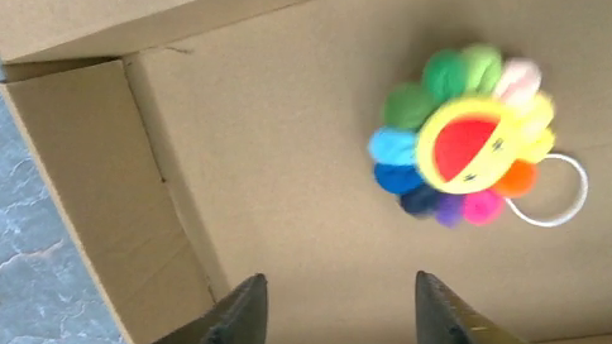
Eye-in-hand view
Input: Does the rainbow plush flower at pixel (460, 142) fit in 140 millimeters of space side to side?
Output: Yes.
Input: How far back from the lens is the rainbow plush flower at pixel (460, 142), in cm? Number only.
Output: 18
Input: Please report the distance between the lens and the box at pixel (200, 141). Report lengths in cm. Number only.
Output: 23
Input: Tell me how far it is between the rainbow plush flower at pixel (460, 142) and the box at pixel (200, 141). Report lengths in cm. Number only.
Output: 12
